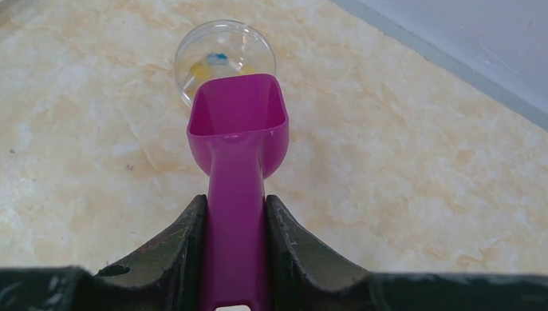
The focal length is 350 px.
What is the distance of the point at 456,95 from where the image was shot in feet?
1.263

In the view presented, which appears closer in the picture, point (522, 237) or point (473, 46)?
point (522, 237)

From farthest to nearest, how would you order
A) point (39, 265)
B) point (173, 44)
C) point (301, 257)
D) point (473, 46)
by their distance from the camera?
point (473, 46)
point (173, 44)
point (39, 265)
point (301, 257)

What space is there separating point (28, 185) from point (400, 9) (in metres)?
0.406

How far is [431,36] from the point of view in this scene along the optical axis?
1.292ft

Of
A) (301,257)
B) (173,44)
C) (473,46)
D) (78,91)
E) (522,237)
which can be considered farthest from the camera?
(473,46)

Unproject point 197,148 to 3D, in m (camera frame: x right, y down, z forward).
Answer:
(-0.038, -0.004, 0.169)

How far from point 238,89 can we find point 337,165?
15.0cm

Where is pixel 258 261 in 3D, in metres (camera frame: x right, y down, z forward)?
(-0.005, 0.032, 0.104)

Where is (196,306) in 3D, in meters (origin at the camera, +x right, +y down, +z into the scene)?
(-0.021, 0.041, 0.092)

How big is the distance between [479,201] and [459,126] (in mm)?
79

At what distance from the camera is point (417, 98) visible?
1.228ft

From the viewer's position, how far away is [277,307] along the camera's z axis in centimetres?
9.4

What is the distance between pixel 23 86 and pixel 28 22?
66 mm

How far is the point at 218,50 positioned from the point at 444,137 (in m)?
0.249

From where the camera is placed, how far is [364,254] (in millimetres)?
323

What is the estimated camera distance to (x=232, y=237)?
0.363 feet

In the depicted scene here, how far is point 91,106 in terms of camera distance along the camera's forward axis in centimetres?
30.3

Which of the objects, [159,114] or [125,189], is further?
[159,114]

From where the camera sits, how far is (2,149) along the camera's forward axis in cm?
27.9

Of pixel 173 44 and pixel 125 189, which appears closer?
pixel 125 189

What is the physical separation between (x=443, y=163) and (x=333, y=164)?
4.59 inches

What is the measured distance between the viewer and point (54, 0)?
1.045 ft
